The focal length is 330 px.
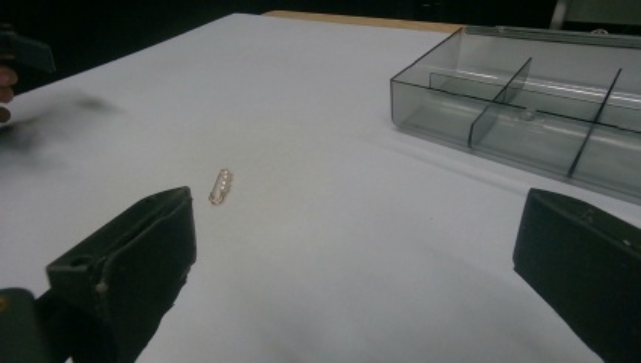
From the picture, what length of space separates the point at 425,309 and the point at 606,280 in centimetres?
9.8

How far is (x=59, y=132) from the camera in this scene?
348 mm

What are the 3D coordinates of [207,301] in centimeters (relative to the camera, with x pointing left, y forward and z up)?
(5.9, 17.3, -6.4)

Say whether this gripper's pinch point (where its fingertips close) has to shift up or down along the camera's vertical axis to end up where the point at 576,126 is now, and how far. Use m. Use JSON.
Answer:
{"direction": "up", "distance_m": 0.035}

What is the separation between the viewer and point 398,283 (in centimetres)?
16.6

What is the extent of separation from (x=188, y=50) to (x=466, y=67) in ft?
1.318

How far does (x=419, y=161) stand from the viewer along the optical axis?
0.769 feet

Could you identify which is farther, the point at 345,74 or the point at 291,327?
the point at 345,74

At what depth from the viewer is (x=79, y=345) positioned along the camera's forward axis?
57 mm

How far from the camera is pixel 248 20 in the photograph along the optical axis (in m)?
0.583

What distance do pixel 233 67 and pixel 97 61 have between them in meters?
0.286

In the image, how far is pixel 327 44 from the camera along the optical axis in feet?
1.429

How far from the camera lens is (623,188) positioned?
0.571 ft

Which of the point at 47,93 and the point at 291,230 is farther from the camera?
the point at 47,93

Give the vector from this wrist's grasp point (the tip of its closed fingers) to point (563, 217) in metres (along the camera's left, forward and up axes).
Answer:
(-0.046, -0.039, -0.002)

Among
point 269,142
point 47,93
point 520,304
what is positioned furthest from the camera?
point 47,93

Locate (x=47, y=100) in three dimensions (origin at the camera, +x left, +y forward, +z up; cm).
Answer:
(35.3, 42.3, 10.4)

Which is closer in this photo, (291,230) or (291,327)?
(291,327)

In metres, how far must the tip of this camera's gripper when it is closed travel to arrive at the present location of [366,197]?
0.104

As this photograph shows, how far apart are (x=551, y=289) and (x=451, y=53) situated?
26.5cm

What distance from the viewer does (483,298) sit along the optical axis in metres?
0.154

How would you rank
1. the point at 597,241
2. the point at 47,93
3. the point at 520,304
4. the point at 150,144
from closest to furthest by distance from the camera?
1. the point at 597,241
2. the point at 520,304
3. the point at 150,144
4. the point at 47,93

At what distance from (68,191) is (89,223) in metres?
0.057

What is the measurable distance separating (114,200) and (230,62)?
257 millimetres

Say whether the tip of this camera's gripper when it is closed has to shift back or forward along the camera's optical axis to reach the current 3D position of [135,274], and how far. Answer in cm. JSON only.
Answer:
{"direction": "back", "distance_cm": 5.0}

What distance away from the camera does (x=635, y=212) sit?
175mm

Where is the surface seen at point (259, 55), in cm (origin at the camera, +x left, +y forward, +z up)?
(8.2, 44.1, 17.0)
